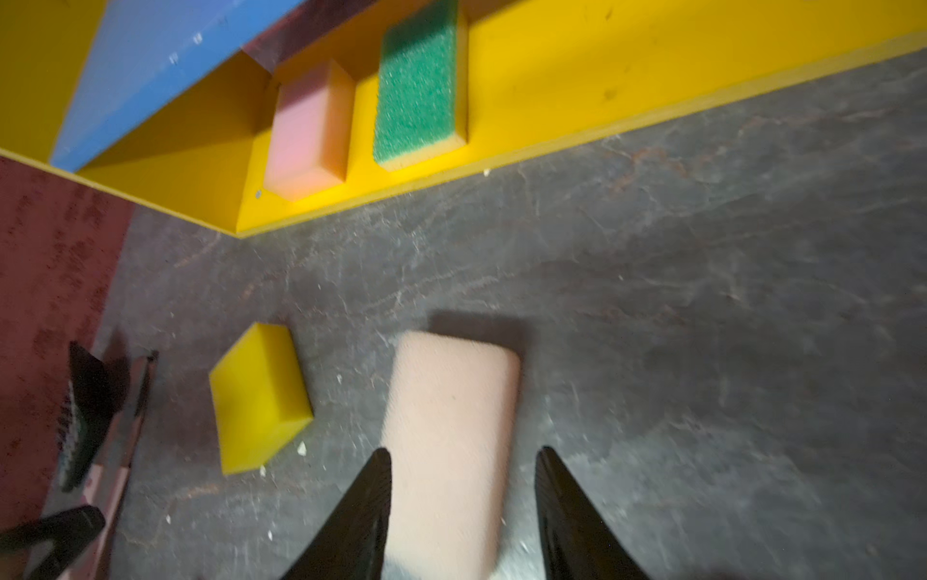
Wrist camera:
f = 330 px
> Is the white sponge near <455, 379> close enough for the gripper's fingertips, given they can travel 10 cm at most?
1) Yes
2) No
1)
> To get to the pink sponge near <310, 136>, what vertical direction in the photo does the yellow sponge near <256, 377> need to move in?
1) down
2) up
2)
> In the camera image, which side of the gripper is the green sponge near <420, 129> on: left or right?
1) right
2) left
2)
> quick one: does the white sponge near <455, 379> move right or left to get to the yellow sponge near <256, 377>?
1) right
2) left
2)
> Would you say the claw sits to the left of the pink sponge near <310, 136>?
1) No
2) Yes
1)
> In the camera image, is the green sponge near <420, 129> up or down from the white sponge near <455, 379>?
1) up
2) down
1)
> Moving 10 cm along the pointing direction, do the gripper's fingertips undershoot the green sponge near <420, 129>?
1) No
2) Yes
2)
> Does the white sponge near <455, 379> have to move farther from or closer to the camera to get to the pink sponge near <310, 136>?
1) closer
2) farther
2)
